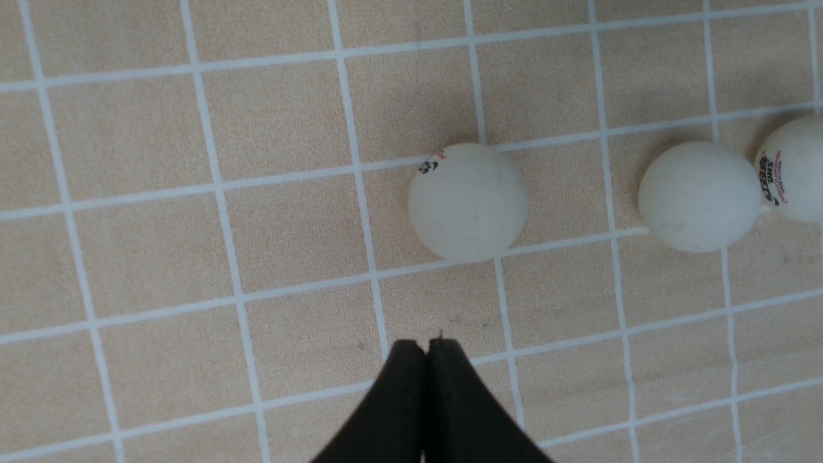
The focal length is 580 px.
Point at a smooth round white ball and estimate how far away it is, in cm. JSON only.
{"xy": [467, 191], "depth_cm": 17.6}
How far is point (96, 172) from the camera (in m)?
0.19
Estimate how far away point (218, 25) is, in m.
0.19
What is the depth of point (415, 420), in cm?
8.5
